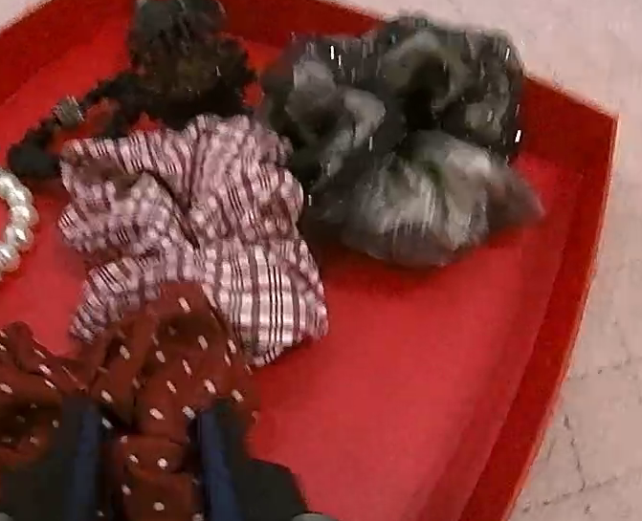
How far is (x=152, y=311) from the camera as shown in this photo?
0.123m

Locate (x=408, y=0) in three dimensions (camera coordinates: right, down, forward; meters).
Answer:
(0.054, -0.138, 0.297)

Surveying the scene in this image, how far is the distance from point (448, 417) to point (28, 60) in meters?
0.219

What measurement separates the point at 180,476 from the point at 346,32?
0.622 ft

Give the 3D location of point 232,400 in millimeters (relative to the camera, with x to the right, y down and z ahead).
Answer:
(-17, 27, 112)

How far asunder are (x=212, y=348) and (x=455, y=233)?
80 millimetres

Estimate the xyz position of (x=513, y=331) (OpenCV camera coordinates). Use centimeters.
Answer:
(6.2, 2.1, 17.8)

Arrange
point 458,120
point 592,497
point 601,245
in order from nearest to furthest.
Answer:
point 592,497 → point 458,120 → point 601,245

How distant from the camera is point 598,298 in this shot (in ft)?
0.635

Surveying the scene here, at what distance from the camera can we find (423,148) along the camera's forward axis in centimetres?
17.3

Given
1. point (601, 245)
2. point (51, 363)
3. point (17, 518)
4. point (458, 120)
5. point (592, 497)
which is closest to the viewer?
point (17, 518)

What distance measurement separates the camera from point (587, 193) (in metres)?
0.199

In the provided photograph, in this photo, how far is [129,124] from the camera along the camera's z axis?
0.604 feet

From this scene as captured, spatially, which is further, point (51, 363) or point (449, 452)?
point (449, 452)

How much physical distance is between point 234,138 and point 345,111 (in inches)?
1.32

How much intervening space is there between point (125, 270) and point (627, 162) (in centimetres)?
21.6

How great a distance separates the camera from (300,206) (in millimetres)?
160

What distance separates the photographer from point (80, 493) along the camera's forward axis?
78 millimetres

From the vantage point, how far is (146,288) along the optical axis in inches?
5.48

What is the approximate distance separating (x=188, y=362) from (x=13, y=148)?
0.424 feet

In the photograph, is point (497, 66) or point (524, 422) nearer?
point (524, 422)

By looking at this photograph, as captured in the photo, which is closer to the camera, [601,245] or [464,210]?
[464,210]

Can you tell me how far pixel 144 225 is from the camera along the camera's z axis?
0.150 meters
